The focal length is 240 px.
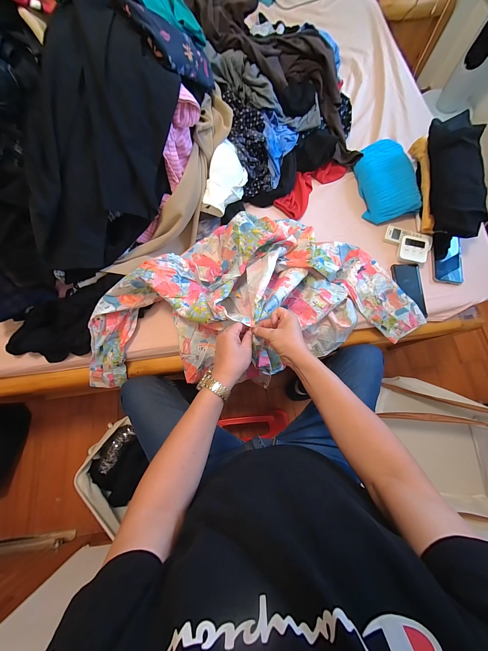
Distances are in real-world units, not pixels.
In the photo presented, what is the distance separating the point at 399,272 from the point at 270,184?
1.554 feet

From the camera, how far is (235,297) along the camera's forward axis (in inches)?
26.60

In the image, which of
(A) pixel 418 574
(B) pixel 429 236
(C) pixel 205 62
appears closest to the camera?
(A) pixel 418 574

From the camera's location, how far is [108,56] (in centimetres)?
43.8

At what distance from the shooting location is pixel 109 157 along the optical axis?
493mm

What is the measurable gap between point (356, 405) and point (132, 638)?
367mm

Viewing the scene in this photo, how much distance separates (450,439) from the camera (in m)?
0.923

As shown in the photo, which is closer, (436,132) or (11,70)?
(11,70)

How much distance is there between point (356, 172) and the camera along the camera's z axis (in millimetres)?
777

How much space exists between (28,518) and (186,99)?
156.2 cm

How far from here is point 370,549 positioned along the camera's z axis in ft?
0.763

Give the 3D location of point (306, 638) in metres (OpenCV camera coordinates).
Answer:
(0.048, 0.241, 0.182)

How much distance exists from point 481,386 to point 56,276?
1688mm

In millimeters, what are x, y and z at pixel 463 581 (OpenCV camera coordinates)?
(187, 218, 202)

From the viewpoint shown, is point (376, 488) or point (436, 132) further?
point (436, 132)

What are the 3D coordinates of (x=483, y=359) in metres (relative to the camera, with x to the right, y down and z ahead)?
(1.129, 0.161, 1.115)

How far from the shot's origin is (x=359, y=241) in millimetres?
726

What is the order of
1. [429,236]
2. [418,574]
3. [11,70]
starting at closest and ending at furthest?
[418,574], [11,70], [429,236]

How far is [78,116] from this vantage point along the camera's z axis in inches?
17.66

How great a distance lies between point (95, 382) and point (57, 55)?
2.296 feet

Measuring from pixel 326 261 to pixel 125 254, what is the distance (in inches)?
21.49

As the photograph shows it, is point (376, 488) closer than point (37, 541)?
Yes

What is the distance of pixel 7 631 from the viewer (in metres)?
0.595
